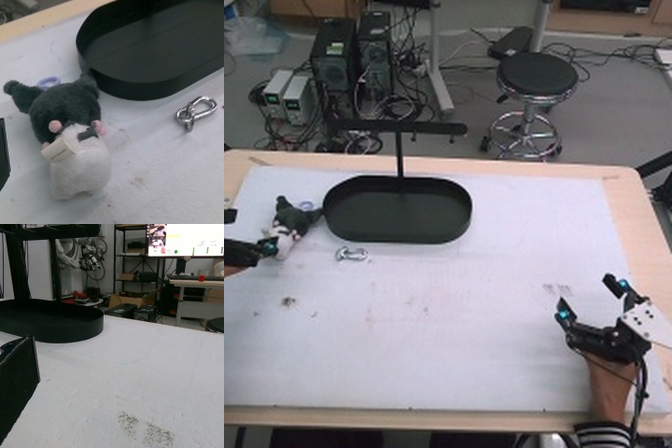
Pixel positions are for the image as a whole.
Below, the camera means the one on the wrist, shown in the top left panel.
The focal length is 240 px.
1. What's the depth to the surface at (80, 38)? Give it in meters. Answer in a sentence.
The surface at (80, 38) appears at a camera distance of 0.291 m.
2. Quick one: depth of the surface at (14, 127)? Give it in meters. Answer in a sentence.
In this image, the depth of the surface at (14, 127) is roughly 0.243 m.
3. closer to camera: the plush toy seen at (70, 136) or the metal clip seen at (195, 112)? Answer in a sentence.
Of the plush toy seen at (70, 136) and the metal clip seen at (195, 112), nearest the camera position is the plush toy.
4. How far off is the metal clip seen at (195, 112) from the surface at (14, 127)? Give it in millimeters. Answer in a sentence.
Measured in 3D, the distance from the surface at (14, 127) to the metal clip seen at (195, 112) is 193 mm.
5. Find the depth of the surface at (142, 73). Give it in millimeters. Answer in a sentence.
The estimated depth of the surface at (142, 73) from the camera is 288 mm.
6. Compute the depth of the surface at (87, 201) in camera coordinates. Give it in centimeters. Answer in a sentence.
The surface at (87, 201) lies at roughly 20.2 cm from the camera.
